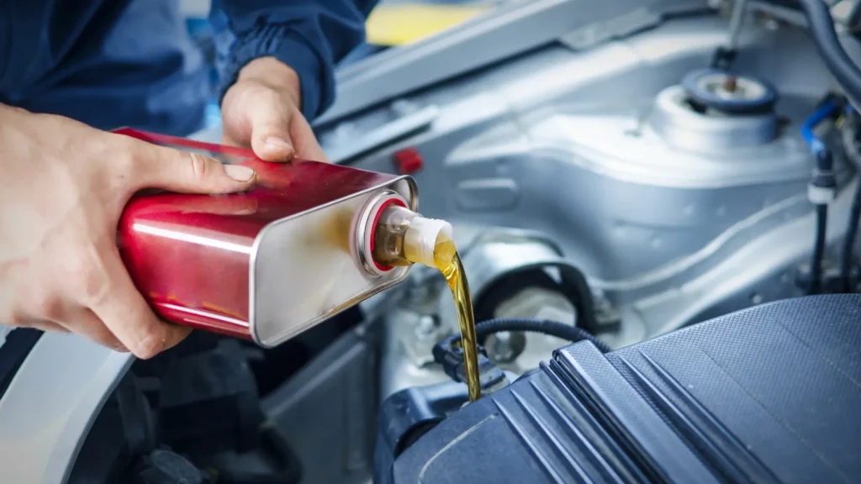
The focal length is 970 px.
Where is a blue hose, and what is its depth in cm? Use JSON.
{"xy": [816, 123], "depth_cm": 80.1}
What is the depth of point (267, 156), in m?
0.58
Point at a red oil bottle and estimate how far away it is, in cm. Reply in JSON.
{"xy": [272, 245], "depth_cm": 49.5}
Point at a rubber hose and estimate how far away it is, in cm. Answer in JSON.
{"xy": [537, 328], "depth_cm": 64.4}
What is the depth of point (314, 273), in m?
0.52
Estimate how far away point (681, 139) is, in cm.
80.9
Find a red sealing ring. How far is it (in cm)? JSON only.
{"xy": [374, 230], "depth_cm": 52.9}
